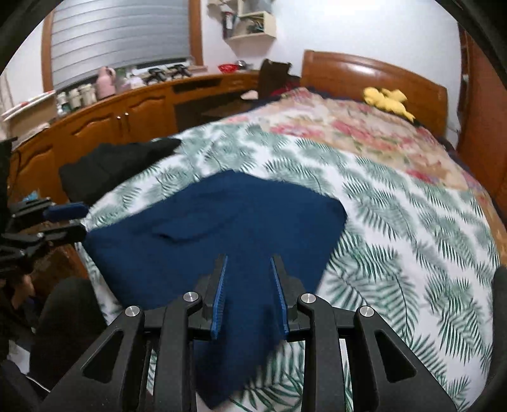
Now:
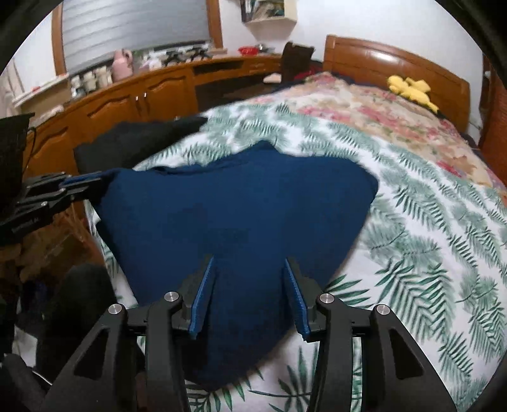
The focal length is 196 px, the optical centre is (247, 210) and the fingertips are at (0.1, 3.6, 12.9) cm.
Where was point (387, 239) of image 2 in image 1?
[342, 250]
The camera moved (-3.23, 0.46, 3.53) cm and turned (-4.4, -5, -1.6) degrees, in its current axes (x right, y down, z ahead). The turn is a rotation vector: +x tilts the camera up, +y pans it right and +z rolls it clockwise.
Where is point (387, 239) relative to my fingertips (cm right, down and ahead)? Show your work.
Same point in image 1: (342, 250)
Lens distortion: too large to triangulate
Depth ≈ 22.4 cm
Right of the camera ≈ 19.8 cm
Down from the camera ≈ 4.1 cm
From the fingertips = (right, down, depth) − fingertips = (19.8, 4.1, 22.4) − (0.1, 3.6, 12.9) = (19.7, 0.5, 9.5) cm
Would closing now pinch that exact spot? no
